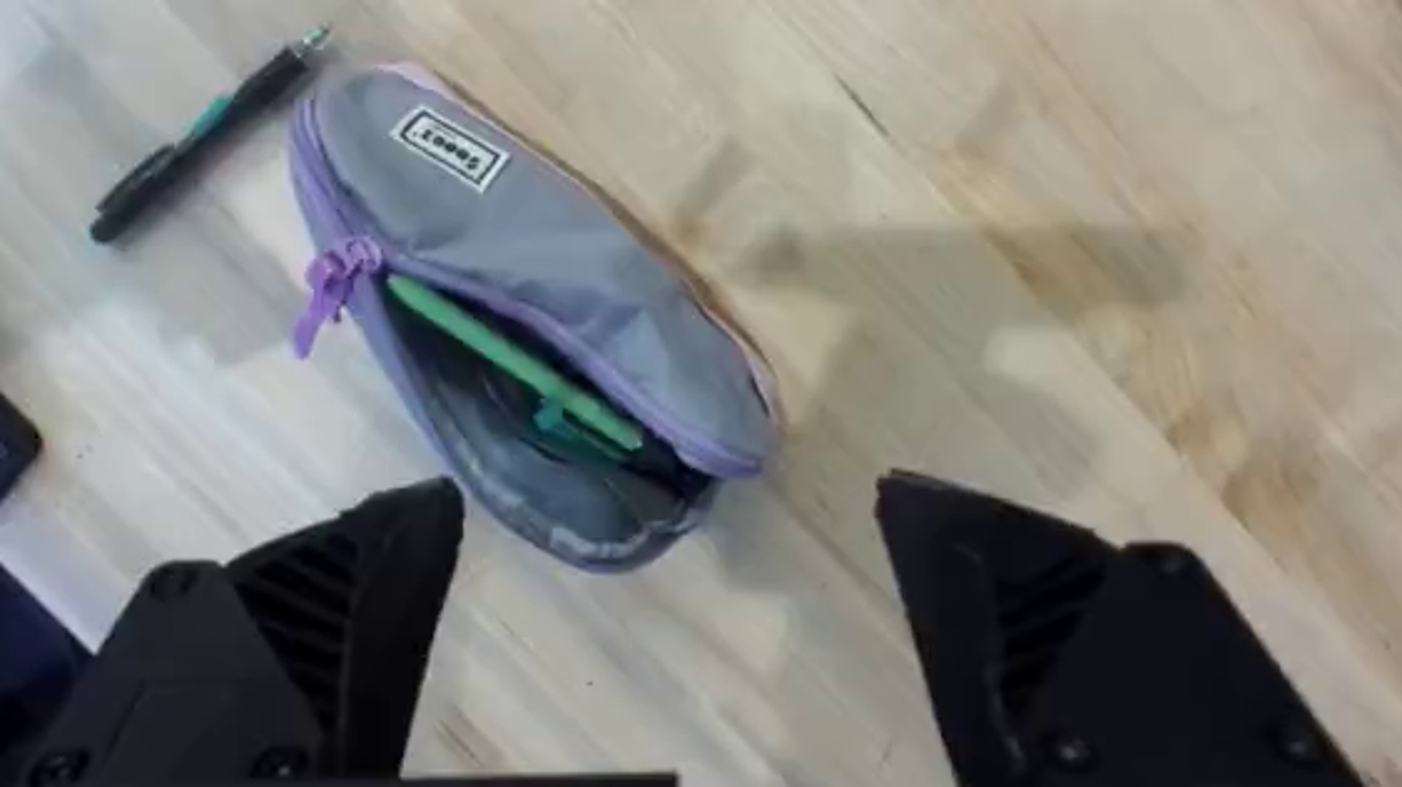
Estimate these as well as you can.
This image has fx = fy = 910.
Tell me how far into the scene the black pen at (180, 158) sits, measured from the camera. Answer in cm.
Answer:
39.9
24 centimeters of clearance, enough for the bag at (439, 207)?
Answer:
Yes.
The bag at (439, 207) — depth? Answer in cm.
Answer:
32.0
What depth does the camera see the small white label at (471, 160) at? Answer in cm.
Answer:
33.4
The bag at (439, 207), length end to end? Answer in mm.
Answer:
201
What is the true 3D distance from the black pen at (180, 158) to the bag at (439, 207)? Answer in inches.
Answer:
6.3
